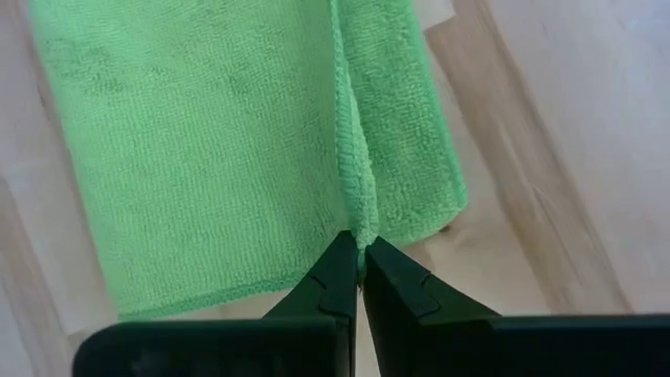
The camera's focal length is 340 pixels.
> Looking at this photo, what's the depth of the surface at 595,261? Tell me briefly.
About 12.4 cm.
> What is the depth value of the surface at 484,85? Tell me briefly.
The surface at 484,85 sits about 12.7 cm away.
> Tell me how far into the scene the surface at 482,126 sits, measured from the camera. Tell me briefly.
Approximately 12.8 cm.
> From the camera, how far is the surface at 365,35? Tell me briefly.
Looks like 12.7 cm.
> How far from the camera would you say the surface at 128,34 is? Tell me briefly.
Close to 14.6 cm.
